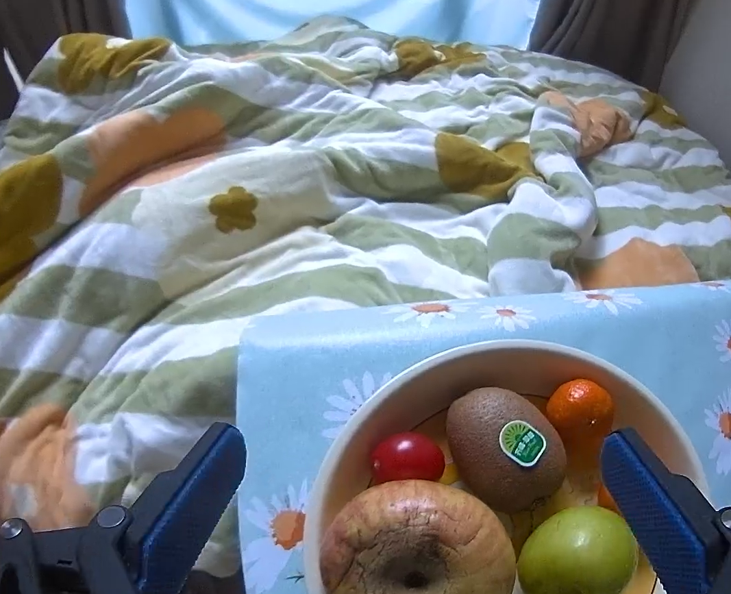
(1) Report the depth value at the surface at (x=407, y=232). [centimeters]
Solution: 53.1cm
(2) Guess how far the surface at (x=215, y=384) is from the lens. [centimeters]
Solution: 36.4cm
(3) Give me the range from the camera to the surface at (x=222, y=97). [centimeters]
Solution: 59.9cm
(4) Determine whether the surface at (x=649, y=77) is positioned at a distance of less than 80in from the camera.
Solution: yep
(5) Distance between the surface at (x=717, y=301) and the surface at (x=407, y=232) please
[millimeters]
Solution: 370mm
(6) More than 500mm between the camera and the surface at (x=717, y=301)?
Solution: nope
